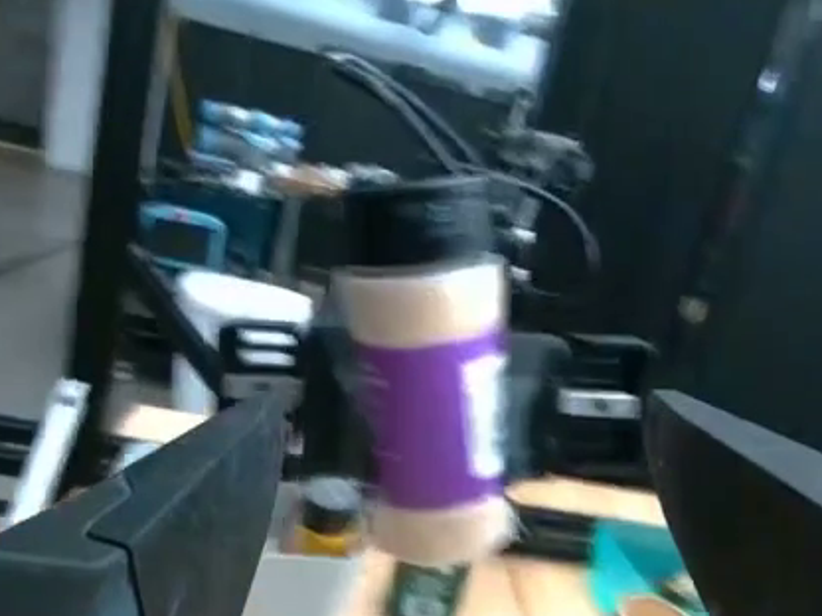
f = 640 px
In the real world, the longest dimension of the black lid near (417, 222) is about 0.040 meters.
